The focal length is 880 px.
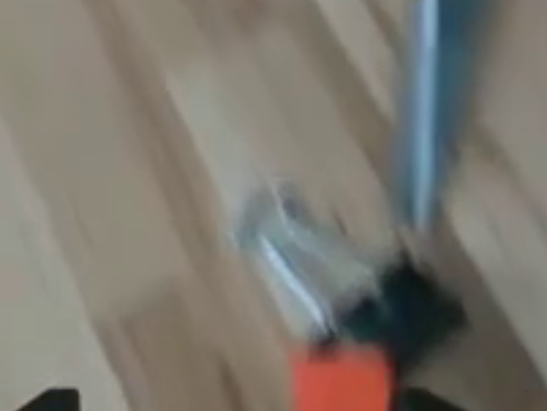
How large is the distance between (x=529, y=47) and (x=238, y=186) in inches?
3.01

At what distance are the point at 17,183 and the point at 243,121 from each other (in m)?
0.064

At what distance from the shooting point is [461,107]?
22.0 cm

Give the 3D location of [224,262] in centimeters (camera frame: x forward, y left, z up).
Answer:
(21.9, 1.3, -1.4)

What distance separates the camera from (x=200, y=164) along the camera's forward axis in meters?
0.228

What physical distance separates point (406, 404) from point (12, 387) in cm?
14.7

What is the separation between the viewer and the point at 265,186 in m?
0.223

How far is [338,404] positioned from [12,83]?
0.132 meters

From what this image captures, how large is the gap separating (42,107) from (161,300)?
66 mm

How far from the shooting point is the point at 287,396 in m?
0.207

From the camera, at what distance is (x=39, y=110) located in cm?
24.1

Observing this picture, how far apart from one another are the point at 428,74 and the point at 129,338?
0.097 metres

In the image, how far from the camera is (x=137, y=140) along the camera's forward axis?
0.765ft

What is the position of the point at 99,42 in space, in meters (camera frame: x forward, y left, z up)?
(0.244, 0.048, 0.045)

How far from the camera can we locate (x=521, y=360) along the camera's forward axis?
0.658 ft

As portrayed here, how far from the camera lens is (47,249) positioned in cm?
22.9

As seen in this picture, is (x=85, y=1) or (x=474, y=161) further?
(x=85, y=1)

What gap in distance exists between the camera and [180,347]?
215mm

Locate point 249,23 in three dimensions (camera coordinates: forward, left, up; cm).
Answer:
(23.7, 0.7, 4.7)
